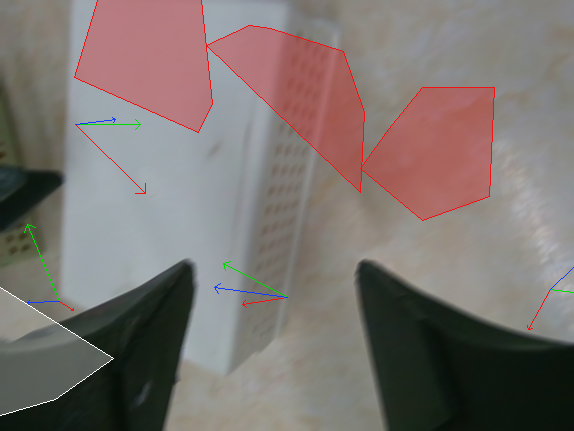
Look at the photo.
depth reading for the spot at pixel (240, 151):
9 inches
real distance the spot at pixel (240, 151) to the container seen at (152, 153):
3 inches
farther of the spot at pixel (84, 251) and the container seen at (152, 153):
the spot at pixel (84, 251)
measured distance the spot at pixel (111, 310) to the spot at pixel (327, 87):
10 inches
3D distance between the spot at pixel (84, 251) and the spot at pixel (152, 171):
4 inches
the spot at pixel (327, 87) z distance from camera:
11 inches
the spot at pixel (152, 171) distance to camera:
10 inches
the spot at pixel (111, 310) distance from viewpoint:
4 inches
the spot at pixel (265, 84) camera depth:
9 inches
